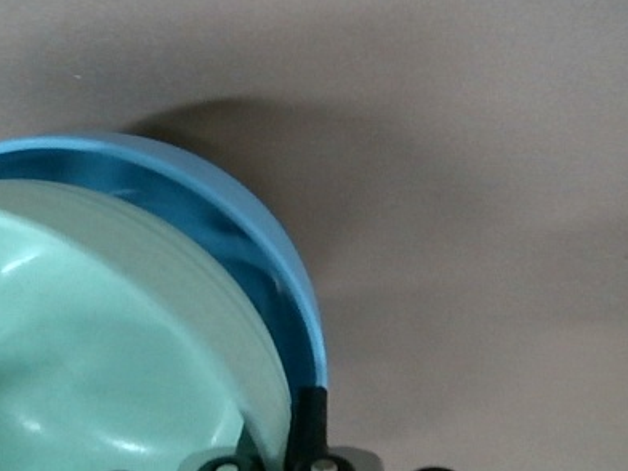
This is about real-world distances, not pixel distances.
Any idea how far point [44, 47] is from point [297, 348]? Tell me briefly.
As the crow flies, point [44, 47] to point [297, 348] is 12.9 cm.
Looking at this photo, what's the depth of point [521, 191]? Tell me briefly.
Point [521, 191] is at a depth of 20.2 cm.
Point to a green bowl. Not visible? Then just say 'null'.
[24, 354]
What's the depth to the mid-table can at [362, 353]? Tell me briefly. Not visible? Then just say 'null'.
null
